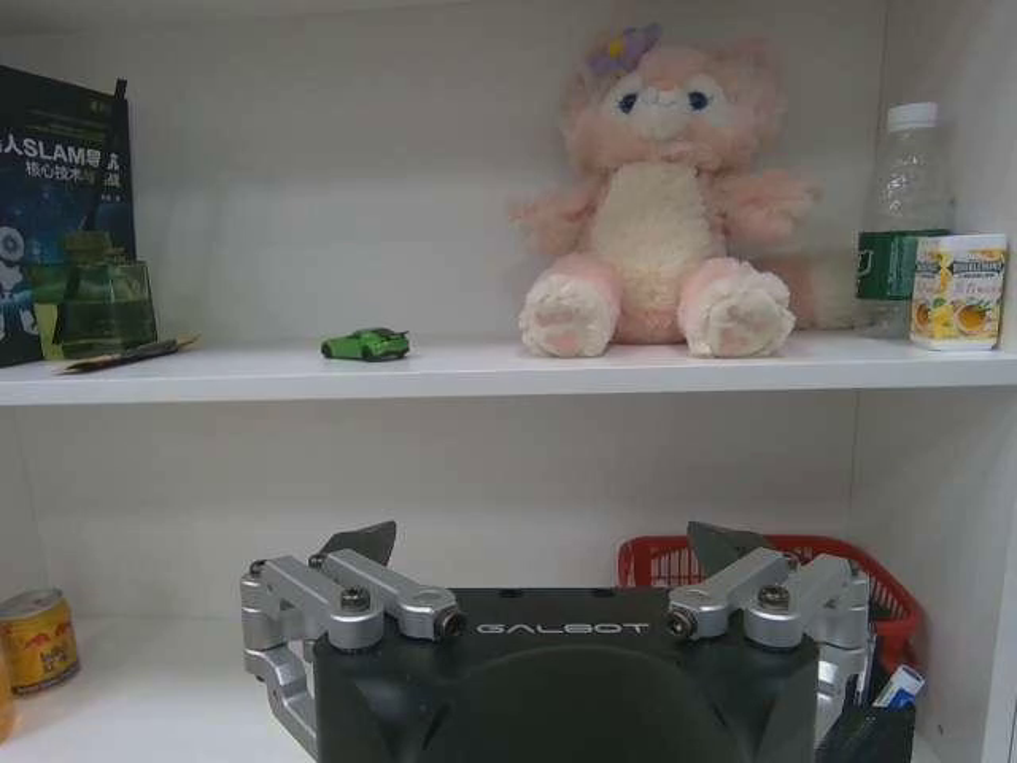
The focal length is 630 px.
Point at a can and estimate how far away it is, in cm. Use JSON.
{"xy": [37, 628], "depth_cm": 63.0}
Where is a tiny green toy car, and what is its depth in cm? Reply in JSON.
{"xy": [372, 345], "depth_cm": 48.5}
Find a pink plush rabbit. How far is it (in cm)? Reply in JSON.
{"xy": [665, 127], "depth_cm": 50.2}
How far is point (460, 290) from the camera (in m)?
0.663
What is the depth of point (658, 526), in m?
0.698
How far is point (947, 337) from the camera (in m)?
0.434
